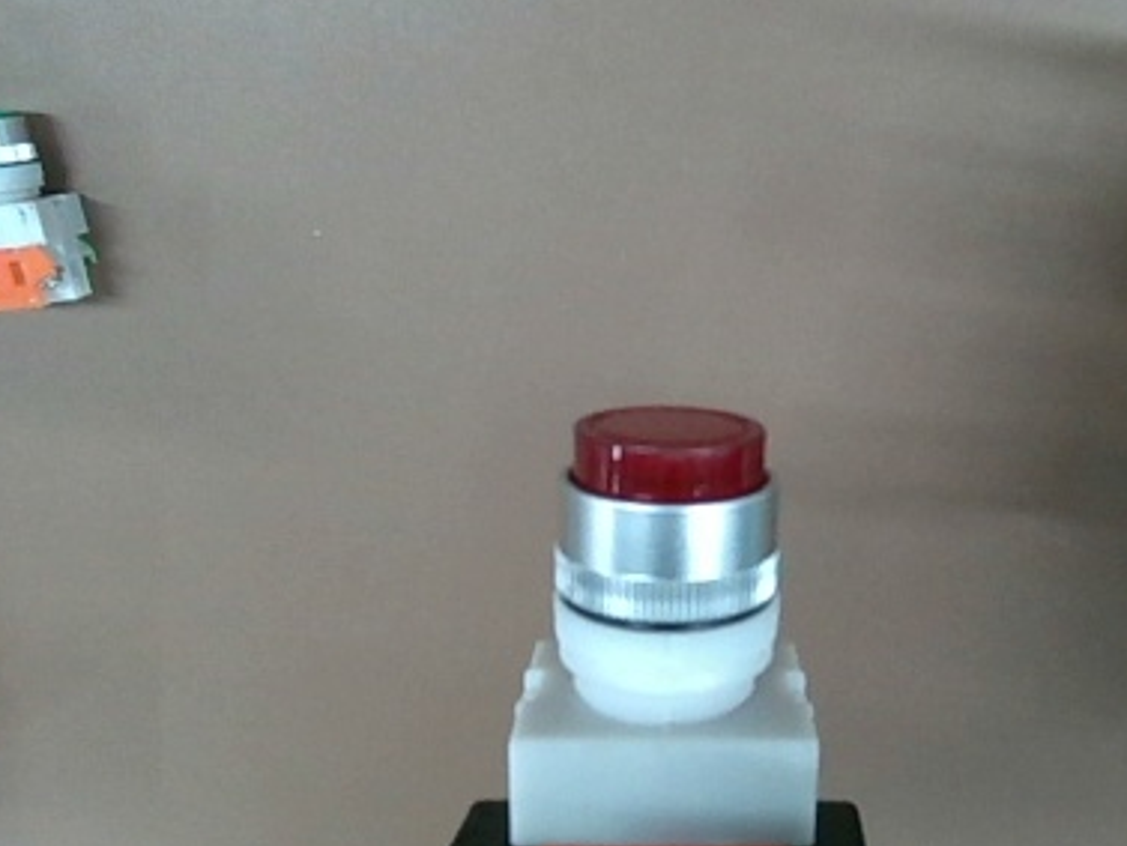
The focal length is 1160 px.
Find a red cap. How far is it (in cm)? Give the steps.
Location: (641, 455)
Opposite edges: (575, 454), (763, 454)
Apparent span = 763 - 575 = 188 px
Physical span ~ 2.3 cm
Depth = focal length * physical span / apparent span = 1160 * 2.3 / 188 = 14.2 cm
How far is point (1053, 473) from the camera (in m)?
0.443
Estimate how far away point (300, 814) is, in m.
0.485
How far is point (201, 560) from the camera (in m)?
0.445
